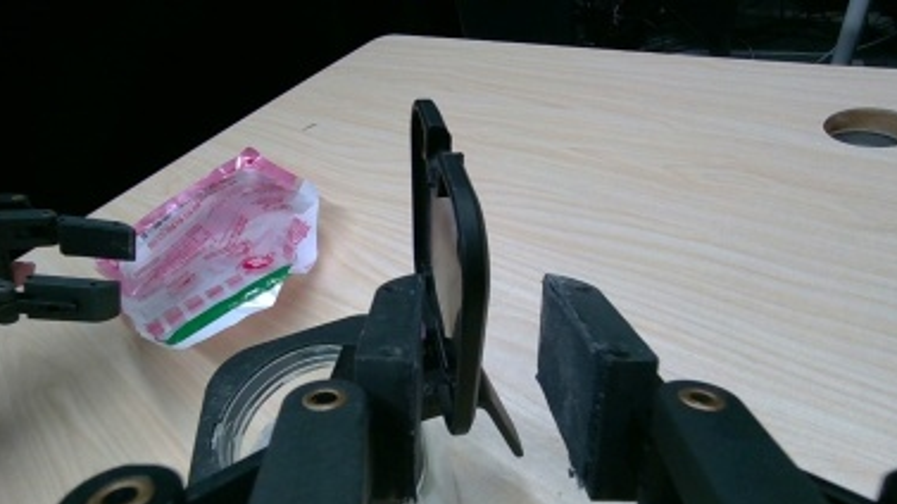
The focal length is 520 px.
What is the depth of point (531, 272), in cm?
30.8
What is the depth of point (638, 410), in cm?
7.6
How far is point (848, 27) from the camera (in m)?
1.29
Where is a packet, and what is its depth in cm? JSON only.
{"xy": [224, 241], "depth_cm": 36.7}
